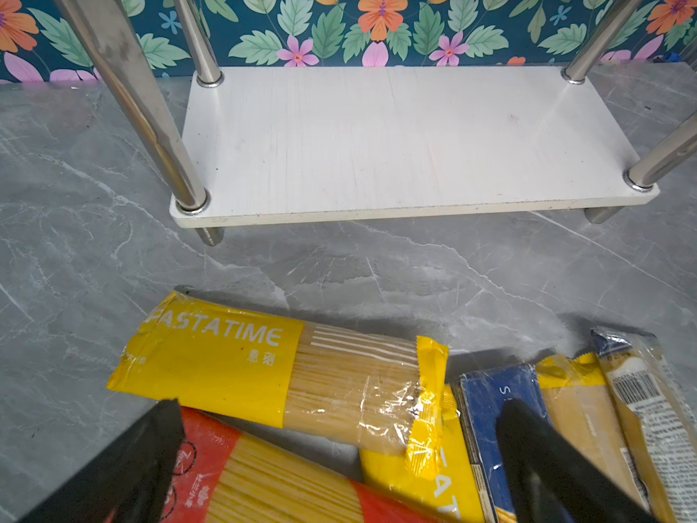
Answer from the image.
lateral gap from the gripper to the yellow PASTATIME bag at pixel x=247, y=366: Left: 0.074 m.
the yellow PASTATIME bag at pixel x=247, y=366 depth along approach from the gripper tips: 0.132 m.
